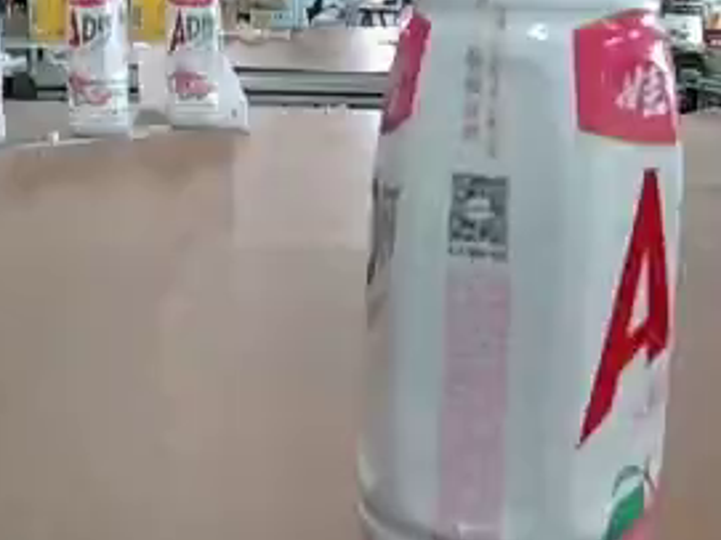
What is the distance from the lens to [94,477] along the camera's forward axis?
1.161ft

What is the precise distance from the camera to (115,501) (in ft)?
1.107

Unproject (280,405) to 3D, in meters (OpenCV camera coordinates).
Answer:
(-0.032, 0.054, 0.416)

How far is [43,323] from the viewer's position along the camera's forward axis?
1.671 feet

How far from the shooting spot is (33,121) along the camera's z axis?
119.7cm

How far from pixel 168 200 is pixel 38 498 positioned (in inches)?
18.85

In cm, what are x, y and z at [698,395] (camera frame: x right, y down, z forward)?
(14.5, 5.4, 43.8)

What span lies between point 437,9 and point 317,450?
22.2 centimetres

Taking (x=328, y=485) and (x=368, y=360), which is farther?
(x=328, y=485)

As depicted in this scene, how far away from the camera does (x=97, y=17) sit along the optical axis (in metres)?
1.067

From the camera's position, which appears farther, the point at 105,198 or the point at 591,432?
the point at 105,198

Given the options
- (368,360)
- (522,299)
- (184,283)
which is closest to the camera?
(522,299)

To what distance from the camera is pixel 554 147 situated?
18.1 cm

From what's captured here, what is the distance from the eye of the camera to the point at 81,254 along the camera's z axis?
63.4 centimetres

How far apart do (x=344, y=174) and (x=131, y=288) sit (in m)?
0.381

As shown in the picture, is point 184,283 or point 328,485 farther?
point 184,283

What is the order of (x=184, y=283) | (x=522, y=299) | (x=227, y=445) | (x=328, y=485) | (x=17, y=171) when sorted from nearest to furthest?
(x=522, y=299)
(x=328, y=485)
(x=227, y=445)
(x=184, y=283)
(x=17, y=171)

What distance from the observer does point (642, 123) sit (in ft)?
0.604

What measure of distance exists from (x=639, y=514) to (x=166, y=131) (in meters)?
0.995

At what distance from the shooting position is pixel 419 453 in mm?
206

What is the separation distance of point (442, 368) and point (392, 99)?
53mm

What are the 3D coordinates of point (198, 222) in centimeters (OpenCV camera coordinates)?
(-11.3, -3.4, 73.0)

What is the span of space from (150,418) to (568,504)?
236 mm
